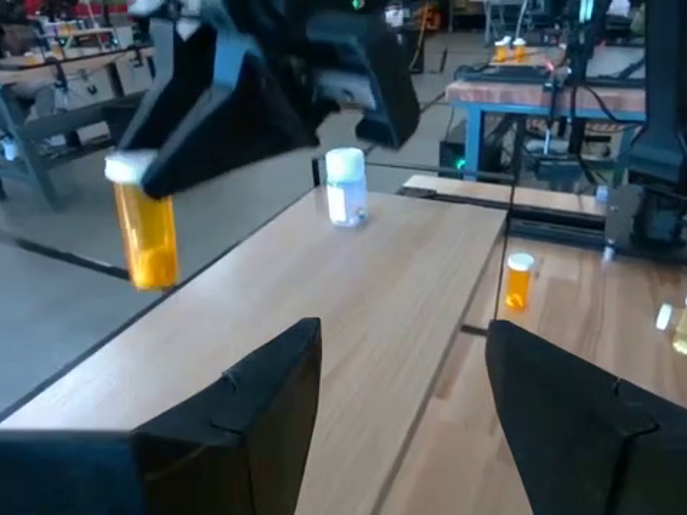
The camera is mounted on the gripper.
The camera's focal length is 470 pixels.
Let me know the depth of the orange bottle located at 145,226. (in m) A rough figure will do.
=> 0.2m.
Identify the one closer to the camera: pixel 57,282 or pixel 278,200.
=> Pixel 57,282, I think.
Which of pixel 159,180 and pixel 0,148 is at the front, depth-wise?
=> Going with pixel 159,180.
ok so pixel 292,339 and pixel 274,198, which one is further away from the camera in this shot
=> The more distant is pixel 274,198.
